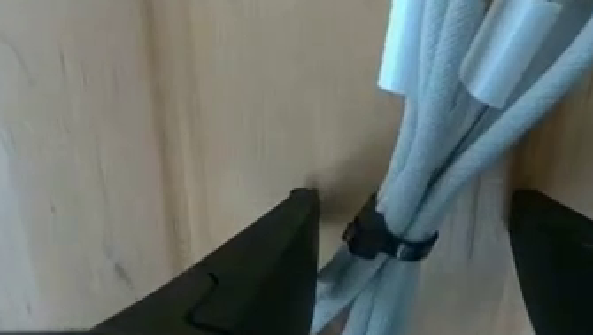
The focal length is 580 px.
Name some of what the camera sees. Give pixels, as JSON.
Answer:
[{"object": "pale-blue bundled USB cable", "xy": [477, 128]}]

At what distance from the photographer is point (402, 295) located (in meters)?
0.103

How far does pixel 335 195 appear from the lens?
4.18 inches

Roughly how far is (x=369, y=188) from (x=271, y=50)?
0.030 meters

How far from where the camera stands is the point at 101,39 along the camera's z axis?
10.0 cm

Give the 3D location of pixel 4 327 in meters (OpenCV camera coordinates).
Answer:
(-0.063, 0.034, 0.137)

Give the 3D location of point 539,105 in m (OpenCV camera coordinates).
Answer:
(0.036, -0.009, 0.082)

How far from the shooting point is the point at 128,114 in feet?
0.348

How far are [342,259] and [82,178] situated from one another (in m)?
0.052

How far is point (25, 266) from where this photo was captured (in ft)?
0.418

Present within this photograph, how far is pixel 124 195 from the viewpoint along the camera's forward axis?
0.376 ft

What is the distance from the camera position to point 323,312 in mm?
107

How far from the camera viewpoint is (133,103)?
0.105 meters

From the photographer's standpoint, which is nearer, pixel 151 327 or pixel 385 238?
pixel 151 327

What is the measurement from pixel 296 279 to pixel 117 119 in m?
0.046

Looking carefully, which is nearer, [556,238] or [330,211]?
[556,238]

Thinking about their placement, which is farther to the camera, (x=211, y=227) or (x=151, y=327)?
(x=211, y=227)

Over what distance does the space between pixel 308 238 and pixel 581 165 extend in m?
0.049
